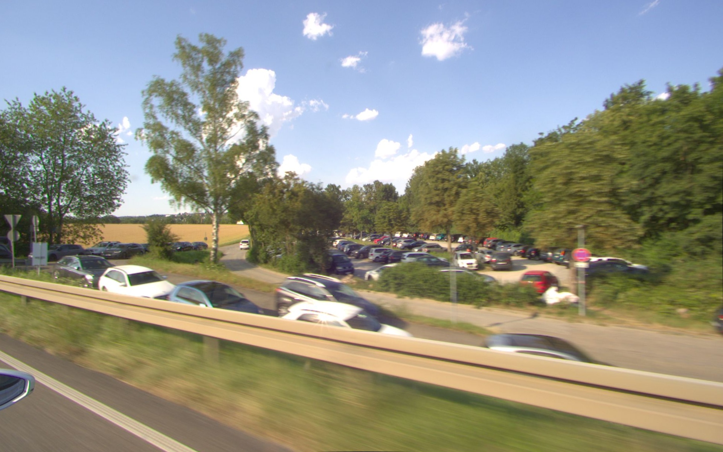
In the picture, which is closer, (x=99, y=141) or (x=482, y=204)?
(x=482, y=204)

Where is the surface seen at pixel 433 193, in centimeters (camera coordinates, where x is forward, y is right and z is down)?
(4316, 839, -441)

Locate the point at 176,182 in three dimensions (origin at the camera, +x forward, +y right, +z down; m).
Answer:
(24.48, -12.32, -3.21)

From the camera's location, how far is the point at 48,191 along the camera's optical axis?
33017 mm

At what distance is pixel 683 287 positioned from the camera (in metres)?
18.2

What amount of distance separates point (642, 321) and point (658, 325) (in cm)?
78

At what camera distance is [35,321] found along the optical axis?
19.4ft

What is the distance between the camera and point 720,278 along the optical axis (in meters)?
17.9

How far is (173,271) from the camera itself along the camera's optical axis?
2486cm

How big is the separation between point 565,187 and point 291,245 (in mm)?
25591

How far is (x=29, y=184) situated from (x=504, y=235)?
60.7 meters

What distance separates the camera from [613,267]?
79.8 ft

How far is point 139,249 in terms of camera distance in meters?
37.0

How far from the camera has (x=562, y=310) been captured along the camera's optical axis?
18.2 m

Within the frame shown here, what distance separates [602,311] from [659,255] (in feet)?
48.4

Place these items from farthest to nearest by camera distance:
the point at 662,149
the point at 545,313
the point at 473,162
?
the point at 473,162 → the point at 662,149 → the point at 545,313

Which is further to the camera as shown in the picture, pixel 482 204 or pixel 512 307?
pixel 482 204

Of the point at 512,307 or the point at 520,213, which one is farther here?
the point at 520,213

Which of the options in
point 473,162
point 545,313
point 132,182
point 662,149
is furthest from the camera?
point 473,162

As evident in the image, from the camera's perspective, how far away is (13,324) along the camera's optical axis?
20.3ft

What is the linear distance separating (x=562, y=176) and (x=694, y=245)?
50.2ft

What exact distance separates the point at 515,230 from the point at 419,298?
40.9 metres

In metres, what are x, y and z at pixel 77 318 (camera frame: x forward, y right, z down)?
(5.65, -4.35, 1.26)
